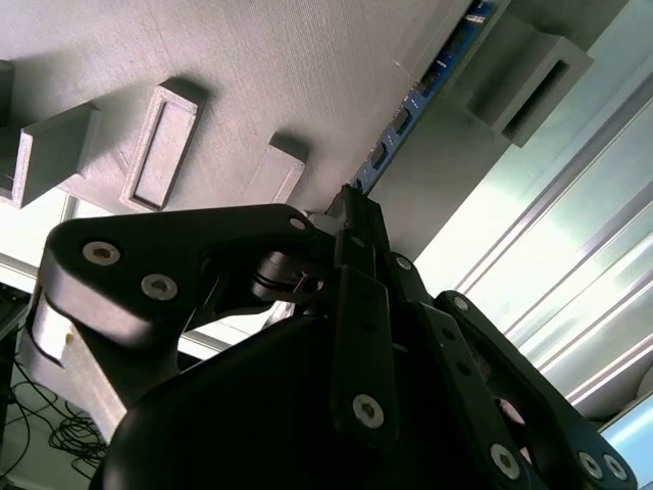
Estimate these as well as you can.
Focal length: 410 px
Point x=540, y=441 and point x=615, y=46: how much farther off is the second one (cm)? Answer in a sentence.
Answer: It's 7.2 cm deeper.
Would you say point x=345, y=404 lies more than 14 cm from where the camera is? Yes or no?
Answer: No
What distance is point x=344, y=402 from the camera at (cm)? Answer in a sentence.
Answer: It's about 6.3 cm away.
